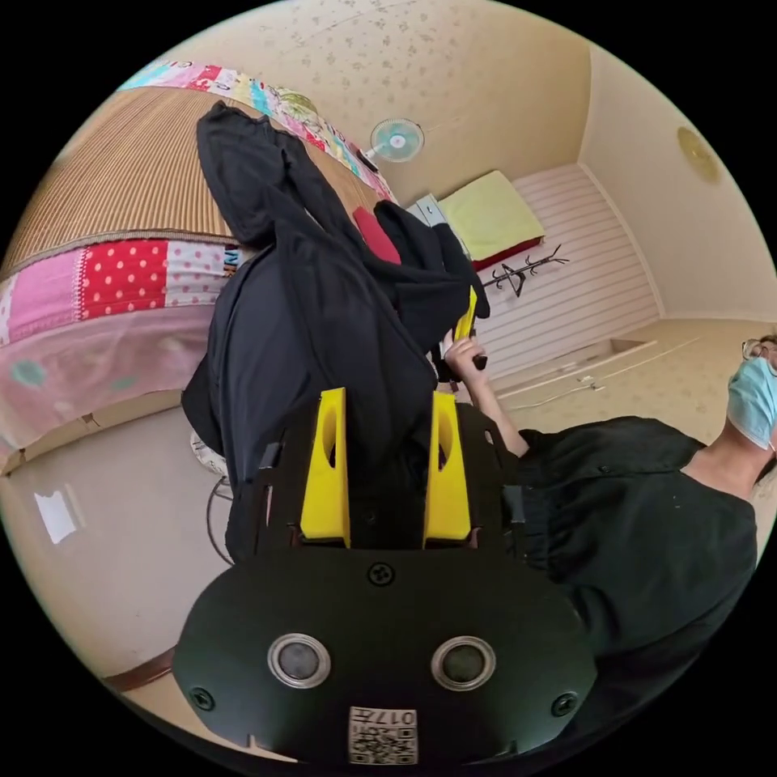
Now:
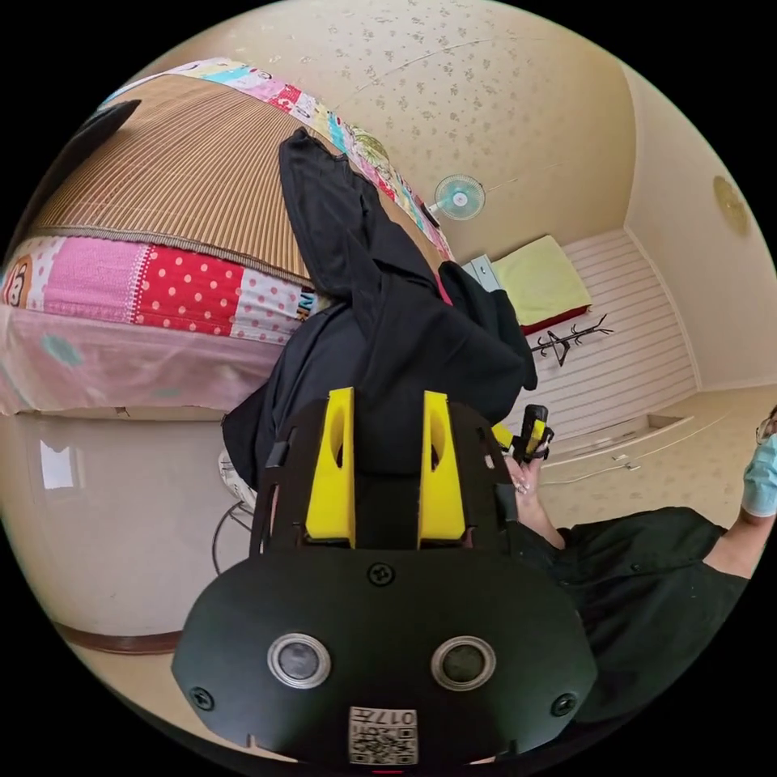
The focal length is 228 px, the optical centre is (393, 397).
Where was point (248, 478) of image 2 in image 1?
[218, 447]
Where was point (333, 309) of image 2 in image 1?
[256, 257]
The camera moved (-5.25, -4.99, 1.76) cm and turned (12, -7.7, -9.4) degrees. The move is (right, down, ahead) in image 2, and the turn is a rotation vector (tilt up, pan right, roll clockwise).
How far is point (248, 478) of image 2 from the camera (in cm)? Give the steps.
In image 1: (218, 447)
Lens distortion: too large to triangulate
Estimated depth ~ 48.7 cm
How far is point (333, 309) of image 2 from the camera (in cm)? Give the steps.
In image 1: (256, 257)
Lens distortion: too large to triangulate
Estimated depth ~ 34.8 cm
